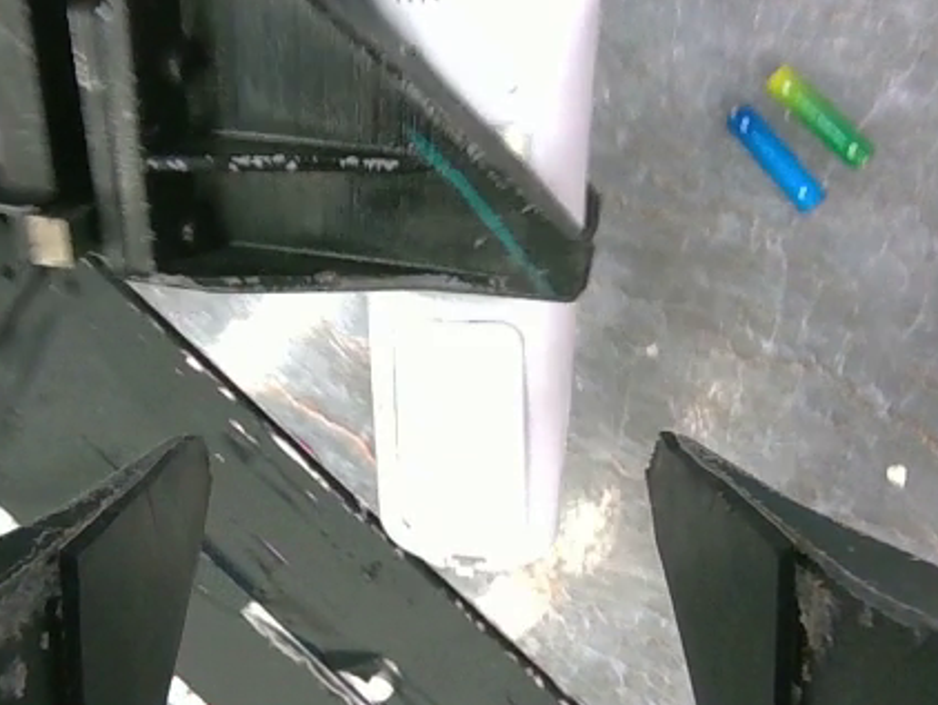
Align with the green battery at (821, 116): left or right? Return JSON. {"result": "right"}
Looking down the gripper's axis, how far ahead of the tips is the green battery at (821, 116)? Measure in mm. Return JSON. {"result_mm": 165}
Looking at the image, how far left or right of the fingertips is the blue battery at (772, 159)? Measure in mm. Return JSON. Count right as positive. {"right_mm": 120}
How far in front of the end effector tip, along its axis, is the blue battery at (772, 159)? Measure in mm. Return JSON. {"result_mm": 158}
